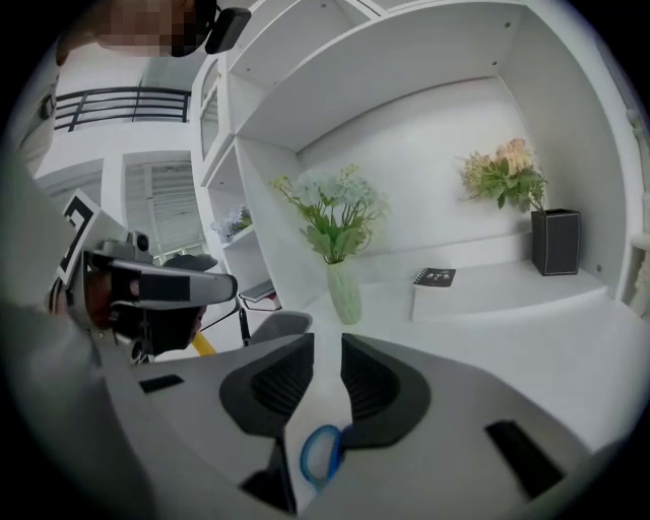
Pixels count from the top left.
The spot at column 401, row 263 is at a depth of 16 inches.
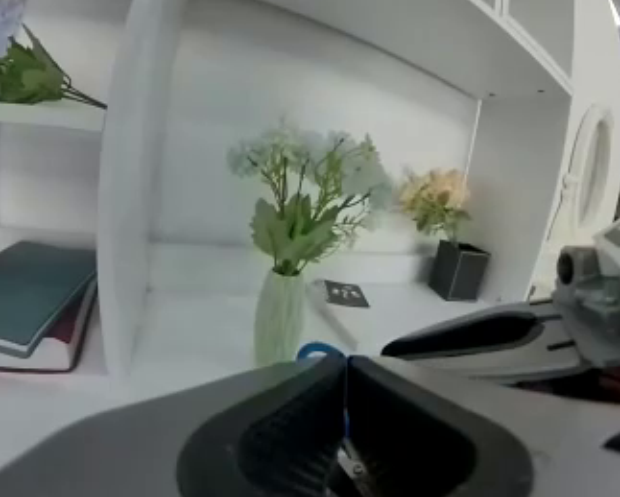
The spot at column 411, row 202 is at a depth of 22 inches.
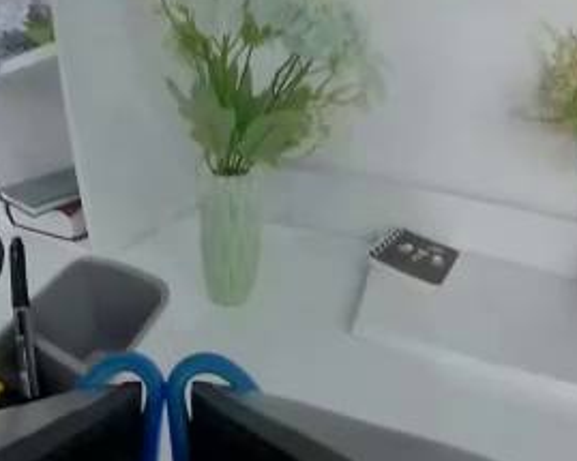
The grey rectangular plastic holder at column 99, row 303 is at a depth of 8 inches.
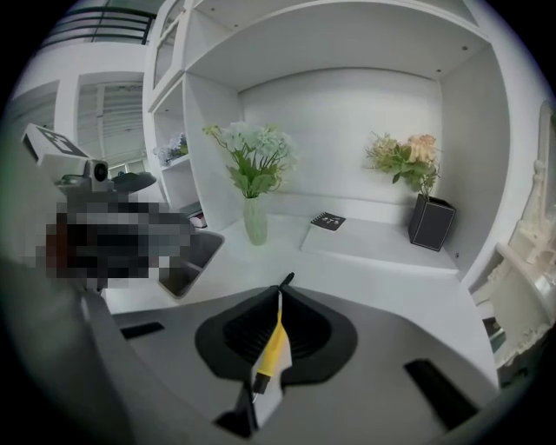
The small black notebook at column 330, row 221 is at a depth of 15 inches.
